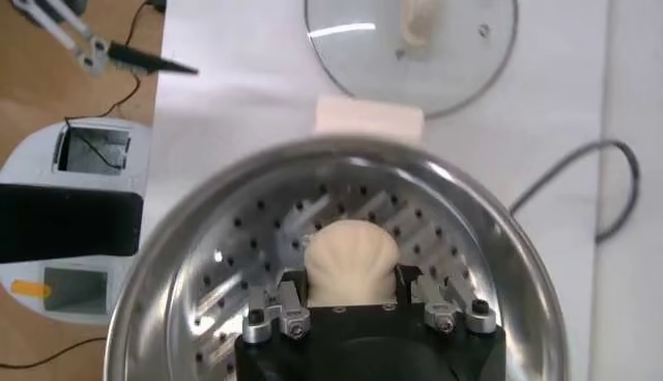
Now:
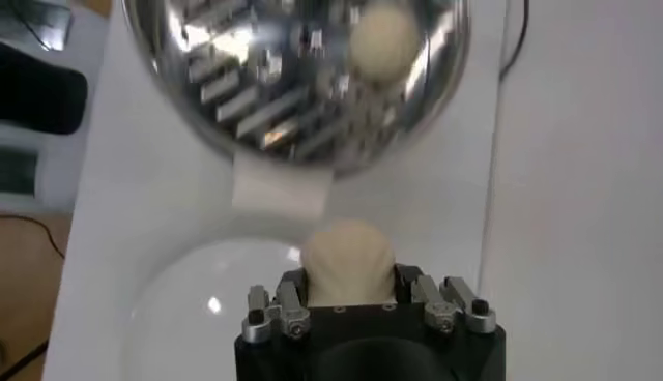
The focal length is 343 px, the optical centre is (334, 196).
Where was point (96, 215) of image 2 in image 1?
out of view
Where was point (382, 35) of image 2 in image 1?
hidden
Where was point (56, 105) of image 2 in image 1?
[121, 233]
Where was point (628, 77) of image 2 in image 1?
out of view
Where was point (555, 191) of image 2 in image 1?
out of view
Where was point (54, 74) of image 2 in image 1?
[118, 203]
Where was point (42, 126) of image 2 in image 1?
[111, 253]
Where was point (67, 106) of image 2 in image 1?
[131, 230]
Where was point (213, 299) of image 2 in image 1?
out of view
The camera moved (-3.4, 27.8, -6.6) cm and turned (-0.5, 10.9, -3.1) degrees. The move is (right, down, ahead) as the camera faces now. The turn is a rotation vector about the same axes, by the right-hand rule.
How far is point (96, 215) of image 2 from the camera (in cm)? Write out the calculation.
Same point in image 1: out of view, so can't triangulate
Depth by eye ~ 42.3 cm
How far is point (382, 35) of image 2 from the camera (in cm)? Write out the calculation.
Same point in image 1: hidden, so can't triangulate
Depth by eye ~ 34.4 cm
